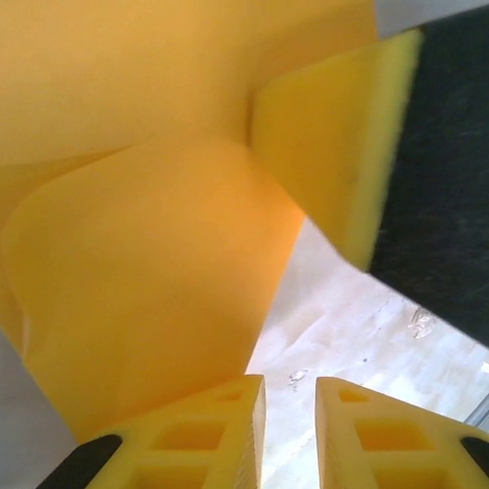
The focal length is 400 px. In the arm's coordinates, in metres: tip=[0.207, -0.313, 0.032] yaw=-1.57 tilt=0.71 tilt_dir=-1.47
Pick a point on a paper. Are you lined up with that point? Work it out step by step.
Paper: at (142, 306)
Where the gripper would land if it went straight down: (247, 358)
Error right in the picture ~ -0.024 m
Error up in the picture ~ 0.024 m
Picture right, in the arm's axes = (cos(yaw), sin(yaw)) = (cos(-1.57), sin(-1.57)) = (0.001, -1.000)
Picture up, in the arm's axes = (-sin(yaw), cos(yaw)) = (1.000, 0.001)
Move = error right * picture right + error up * picture up = -0.024 * (0.001, -1.000) + 0.024 * (1.000, 0.001) = (0.024, 0.024) m
Target = tip + move = (0.207, -0.313) + (0.024, 0.024) = (0.231, -0.289) m
Length of the move = sqrt(0.024**2 + 0.024**2) = 0.034 m
Lined up (within 0.02 m)? 0.034 >= 0.02, so no
